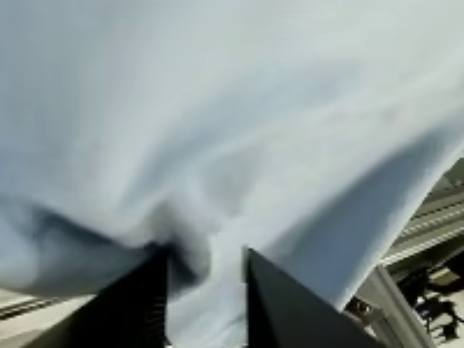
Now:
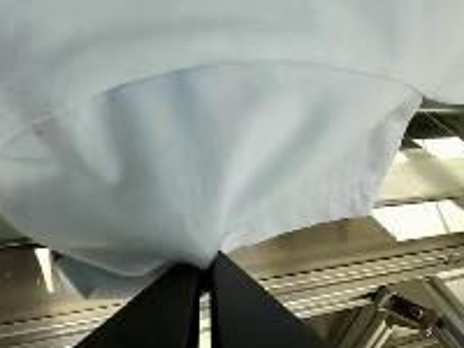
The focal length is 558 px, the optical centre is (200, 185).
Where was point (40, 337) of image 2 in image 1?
out of view
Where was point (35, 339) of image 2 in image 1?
out of view
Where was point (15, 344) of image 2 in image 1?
out of view
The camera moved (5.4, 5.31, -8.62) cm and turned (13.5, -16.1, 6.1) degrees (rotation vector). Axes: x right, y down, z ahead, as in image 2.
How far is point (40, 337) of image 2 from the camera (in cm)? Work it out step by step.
Match in image 1: out of view, so can't triangulate
Depth ≈ 27.9 cm
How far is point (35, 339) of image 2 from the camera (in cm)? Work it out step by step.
Match in image 1: out of view, so can't triangulate
Depth ≈ 27.9 cm
